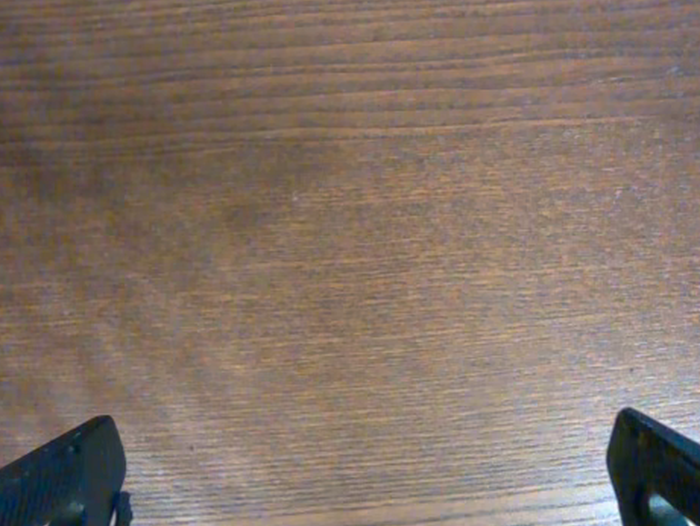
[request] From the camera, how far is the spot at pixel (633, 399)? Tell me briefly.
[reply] 179 millimeters, roughly.
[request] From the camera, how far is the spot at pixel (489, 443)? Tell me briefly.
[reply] 184 millimeters, roughly.
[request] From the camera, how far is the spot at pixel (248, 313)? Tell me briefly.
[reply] 190 millimeters, roughly.
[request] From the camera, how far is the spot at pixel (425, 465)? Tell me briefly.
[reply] 187 millimeters, roughly.
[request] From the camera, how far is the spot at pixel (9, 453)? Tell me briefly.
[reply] 200 millimeters, roughly.
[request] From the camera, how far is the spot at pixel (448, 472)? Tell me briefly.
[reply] 186 millimeters, roughly.
